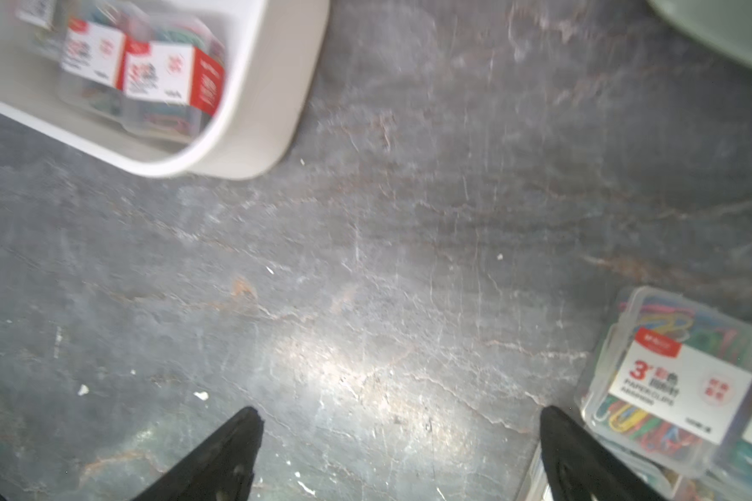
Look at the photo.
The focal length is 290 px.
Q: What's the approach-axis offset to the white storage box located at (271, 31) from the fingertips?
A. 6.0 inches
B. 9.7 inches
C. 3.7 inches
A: C
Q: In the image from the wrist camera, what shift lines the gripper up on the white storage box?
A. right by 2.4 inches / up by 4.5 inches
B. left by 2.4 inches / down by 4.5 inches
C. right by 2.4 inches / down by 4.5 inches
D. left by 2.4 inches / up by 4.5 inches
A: D
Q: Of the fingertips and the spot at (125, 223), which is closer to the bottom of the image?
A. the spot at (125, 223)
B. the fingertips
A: B
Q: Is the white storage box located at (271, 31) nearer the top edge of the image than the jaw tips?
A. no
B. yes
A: B
